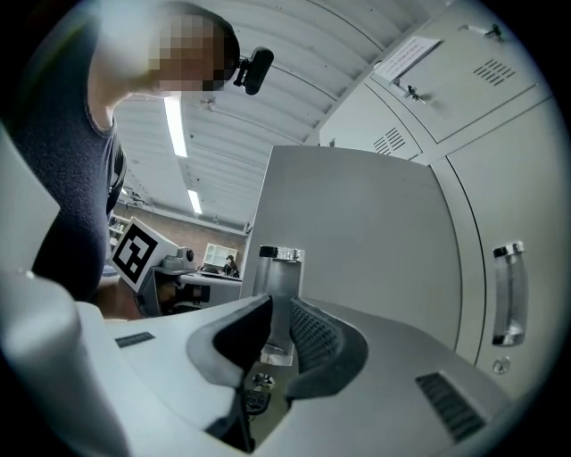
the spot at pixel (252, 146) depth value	1.7 m
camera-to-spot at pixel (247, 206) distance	3.3 m
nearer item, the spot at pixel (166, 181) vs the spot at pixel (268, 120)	The spot at pixel (268, 120)
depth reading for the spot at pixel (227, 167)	2.1 m
